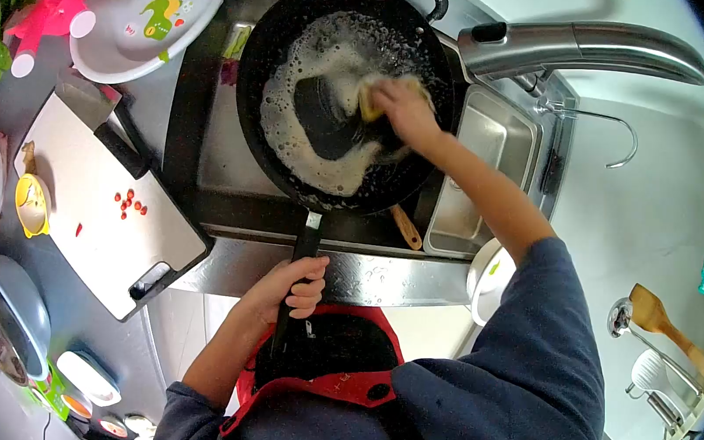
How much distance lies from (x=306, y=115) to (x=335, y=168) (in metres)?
0.10

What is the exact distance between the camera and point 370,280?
48.1 centimetres

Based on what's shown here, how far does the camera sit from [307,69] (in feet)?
1.22

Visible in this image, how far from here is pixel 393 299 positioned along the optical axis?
0.51m

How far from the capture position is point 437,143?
37.8 centimetres

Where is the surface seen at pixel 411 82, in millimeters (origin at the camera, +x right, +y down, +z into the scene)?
(108, -246, 430)

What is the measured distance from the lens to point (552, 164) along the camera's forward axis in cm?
53.0

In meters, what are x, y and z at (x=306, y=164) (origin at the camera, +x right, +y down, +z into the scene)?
(-0.070, -0.087, 0.408)

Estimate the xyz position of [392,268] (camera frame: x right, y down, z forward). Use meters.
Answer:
(0.075, 0.089, 0.491)

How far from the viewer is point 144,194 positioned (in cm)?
29.0

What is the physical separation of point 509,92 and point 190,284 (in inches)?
30.56

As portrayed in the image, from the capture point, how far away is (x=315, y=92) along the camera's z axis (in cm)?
39.4

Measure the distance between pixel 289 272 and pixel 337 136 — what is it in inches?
9.47

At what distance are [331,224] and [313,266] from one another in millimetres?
77

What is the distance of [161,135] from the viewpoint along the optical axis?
0.960ft

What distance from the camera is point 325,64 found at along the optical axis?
382mm
